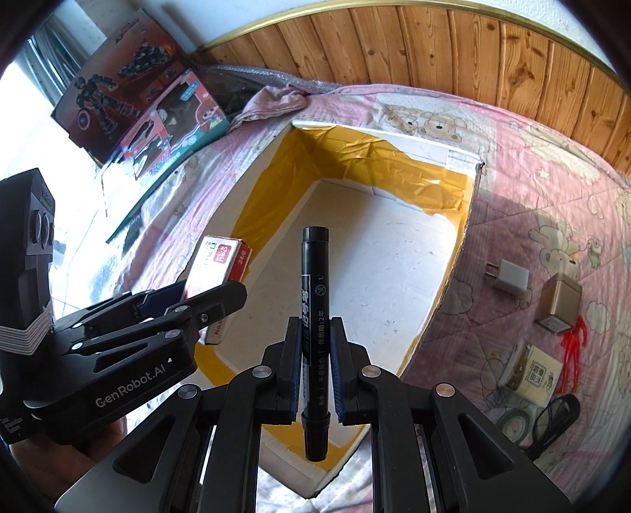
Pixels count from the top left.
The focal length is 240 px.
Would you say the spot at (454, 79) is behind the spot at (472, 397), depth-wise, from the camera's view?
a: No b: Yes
b
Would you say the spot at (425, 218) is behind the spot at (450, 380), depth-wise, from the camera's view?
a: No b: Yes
b
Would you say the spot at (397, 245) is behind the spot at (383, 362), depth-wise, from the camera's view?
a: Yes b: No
a
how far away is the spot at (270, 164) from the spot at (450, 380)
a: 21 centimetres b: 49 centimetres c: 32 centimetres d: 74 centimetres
c
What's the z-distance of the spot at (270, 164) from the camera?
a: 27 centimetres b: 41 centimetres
a
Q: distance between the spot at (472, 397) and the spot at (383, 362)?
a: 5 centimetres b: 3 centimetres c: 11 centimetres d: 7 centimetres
c
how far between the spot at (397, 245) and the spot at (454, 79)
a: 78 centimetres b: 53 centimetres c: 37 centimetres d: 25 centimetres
c
